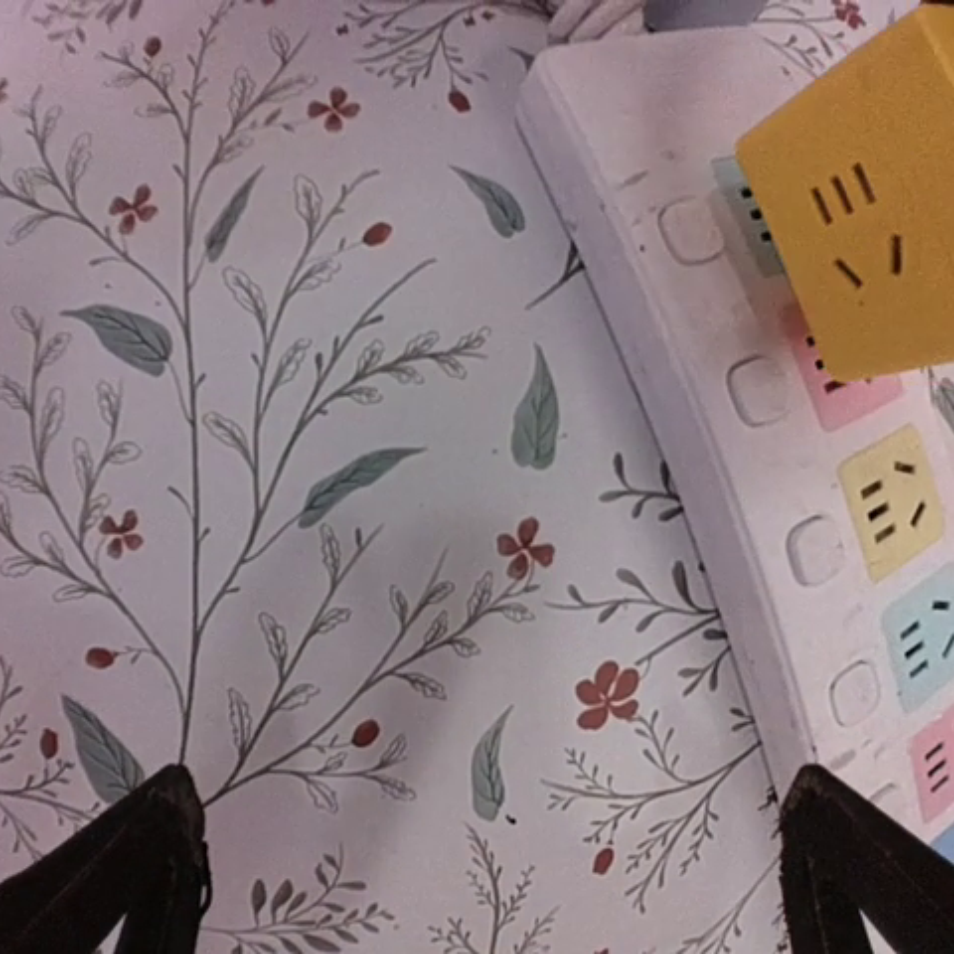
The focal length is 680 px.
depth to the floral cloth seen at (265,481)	161 millimeters
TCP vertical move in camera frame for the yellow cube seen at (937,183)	up
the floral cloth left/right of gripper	left
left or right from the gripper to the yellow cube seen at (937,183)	right
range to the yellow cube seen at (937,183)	86 millimeters
